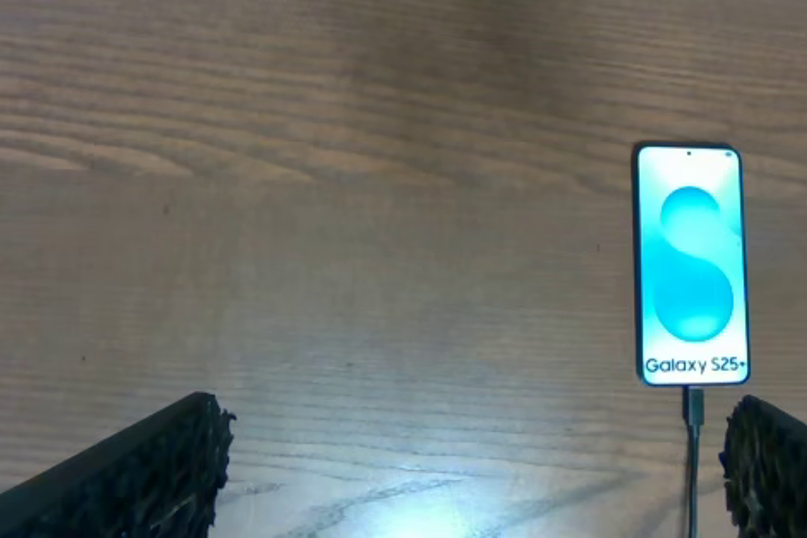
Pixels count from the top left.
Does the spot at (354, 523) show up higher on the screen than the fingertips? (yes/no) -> no
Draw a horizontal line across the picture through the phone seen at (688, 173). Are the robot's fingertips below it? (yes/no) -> yes
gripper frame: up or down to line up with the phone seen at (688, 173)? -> down
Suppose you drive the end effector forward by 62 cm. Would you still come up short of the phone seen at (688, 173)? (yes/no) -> no
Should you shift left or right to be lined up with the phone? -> right
